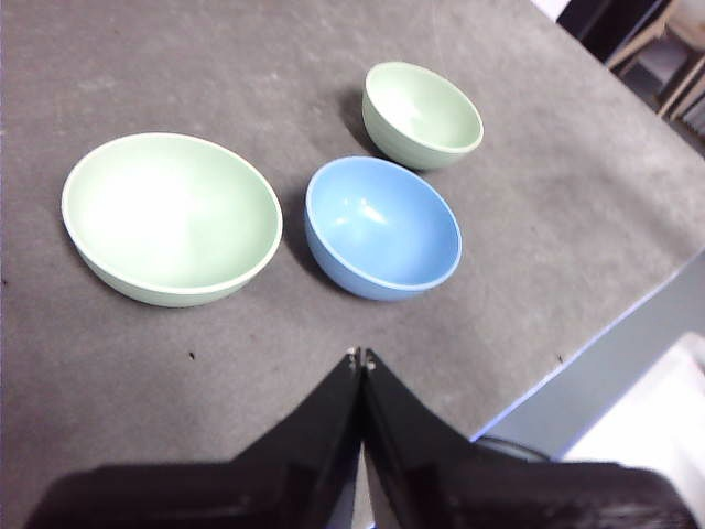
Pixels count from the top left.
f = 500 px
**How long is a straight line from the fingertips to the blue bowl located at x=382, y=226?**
34 cm in a straight line.

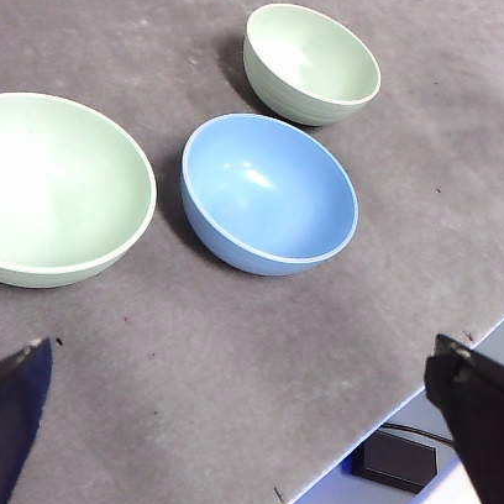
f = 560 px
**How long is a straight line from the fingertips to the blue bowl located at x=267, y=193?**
34 cm in a straight line.

